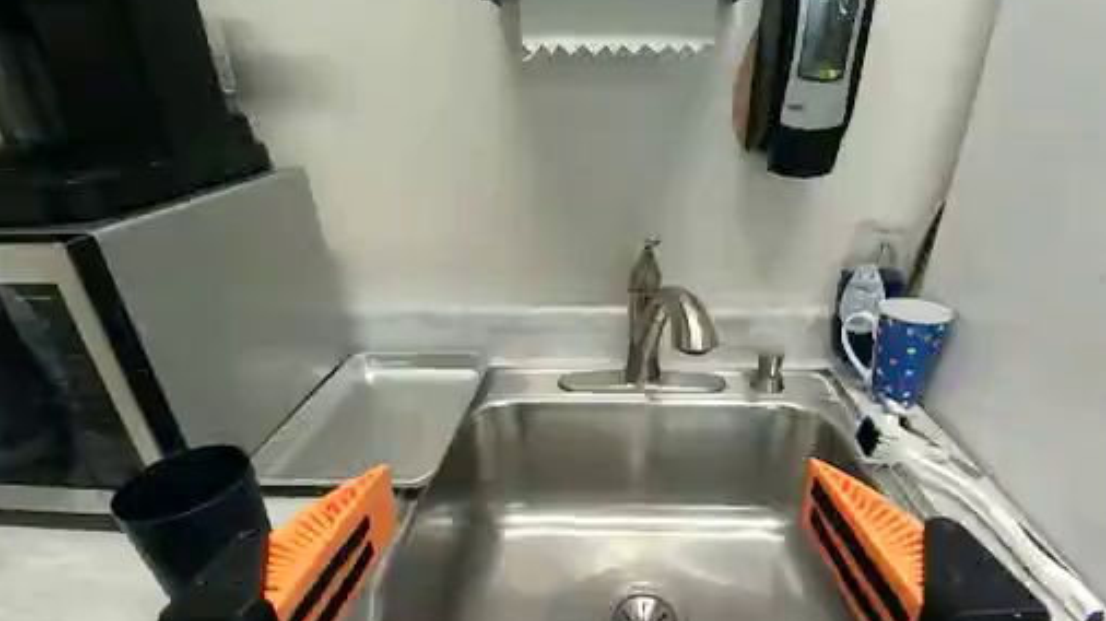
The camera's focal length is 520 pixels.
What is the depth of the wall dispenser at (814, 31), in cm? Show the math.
Physical span: about 12.7 cm
Opposite edges: (762, 21), (867, 43)
Span in pixels = sqrt((867 - 762)^2 + (43 - 21)^2) = 107 px
Distance = focal length * physical span / span in pixels = 520 * 12.7 / 107 = 61.7 cm
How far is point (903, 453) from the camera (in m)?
0.640
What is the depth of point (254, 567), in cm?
11.9
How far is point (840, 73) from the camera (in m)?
0.627
